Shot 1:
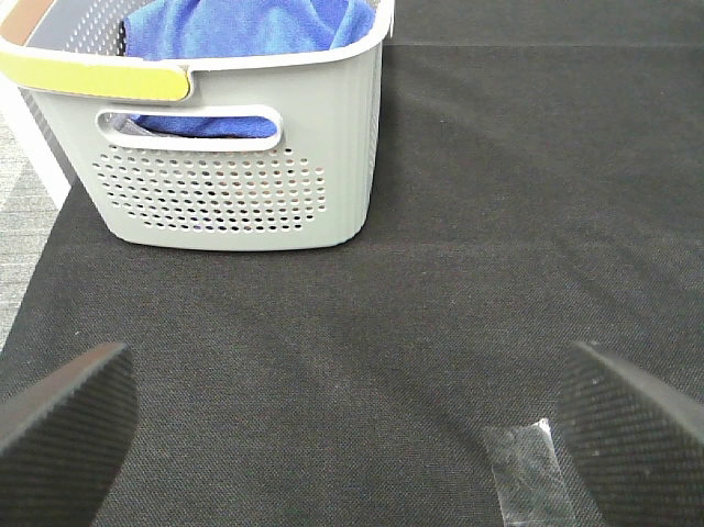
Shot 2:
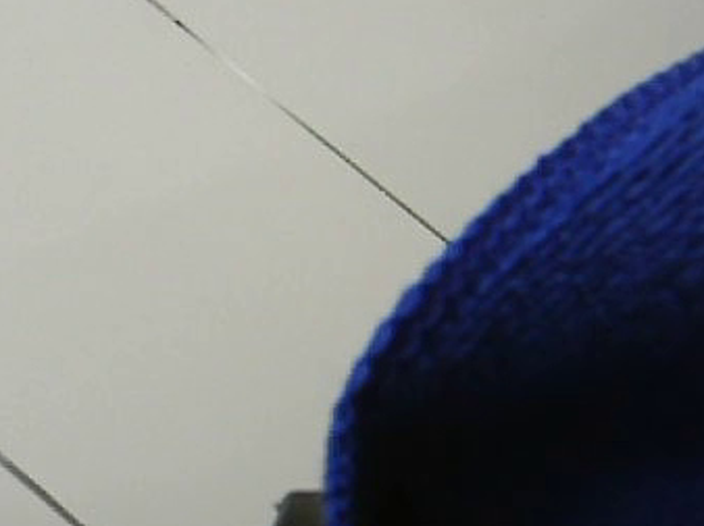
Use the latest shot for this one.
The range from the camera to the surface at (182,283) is 24.2in.
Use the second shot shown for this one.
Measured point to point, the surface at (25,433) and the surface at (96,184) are 6.1in apart.
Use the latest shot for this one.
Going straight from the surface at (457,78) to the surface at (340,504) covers 22.2in.
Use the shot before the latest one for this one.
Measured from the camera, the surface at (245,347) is 16.3in away.
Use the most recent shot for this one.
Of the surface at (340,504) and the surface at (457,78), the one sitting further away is the surface at (457,78).
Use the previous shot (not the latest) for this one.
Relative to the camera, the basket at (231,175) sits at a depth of 16.1in.
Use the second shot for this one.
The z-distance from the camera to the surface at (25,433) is 23.3in.
